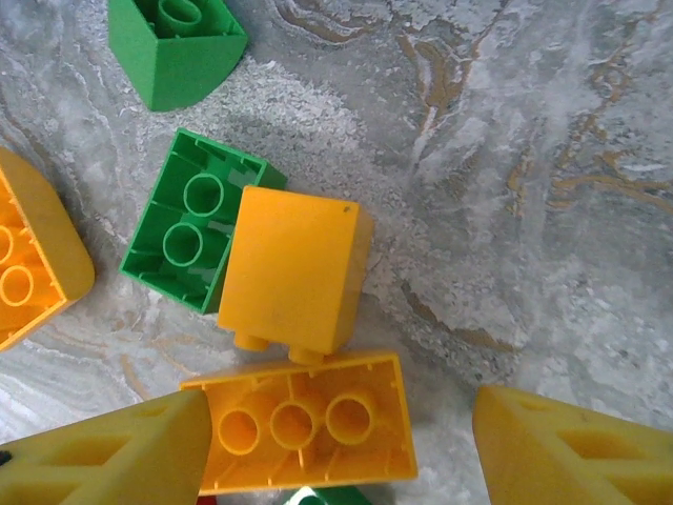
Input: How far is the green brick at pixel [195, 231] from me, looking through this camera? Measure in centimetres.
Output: 12.6 cm
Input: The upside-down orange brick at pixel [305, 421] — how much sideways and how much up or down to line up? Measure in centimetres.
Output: left: 1.0 cm, then down: 2.2 cm
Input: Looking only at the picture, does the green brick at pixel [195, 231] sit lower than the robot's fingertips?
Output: no
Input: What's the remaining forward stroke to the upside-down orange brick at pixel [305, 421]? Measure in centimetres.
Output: 1.6 cm
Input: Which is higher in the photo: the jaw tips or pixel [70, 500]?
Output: the jaw tips
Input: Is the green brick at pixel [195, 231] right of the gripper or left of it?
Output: left
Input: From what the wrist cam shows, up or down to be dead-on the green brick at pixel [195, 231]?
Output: up
